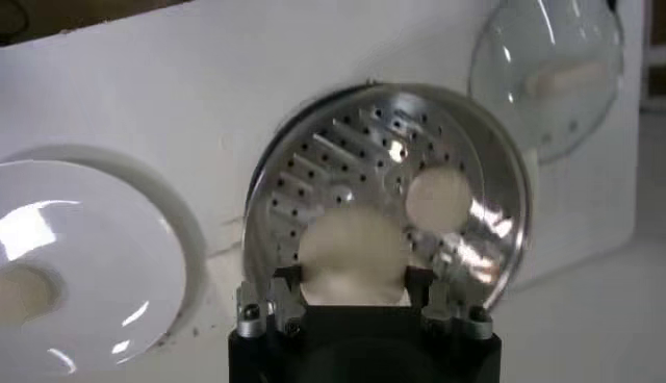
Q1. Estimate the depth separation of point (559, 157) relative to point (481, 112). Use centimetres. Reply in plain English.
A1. 28.1 cm.

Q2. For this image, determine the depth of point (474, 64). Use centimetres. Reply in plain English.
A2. 51.8 cm or so.

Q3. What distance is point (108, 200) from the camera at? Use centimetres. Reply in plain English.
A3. I'd estimate 45.6 cm.

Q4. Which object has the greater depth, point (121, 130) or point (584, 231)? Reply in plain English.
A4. Point (584, 231), I'd say.

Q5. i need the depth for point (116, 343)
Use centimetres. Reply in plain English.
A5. It's about 50.7 cm away.

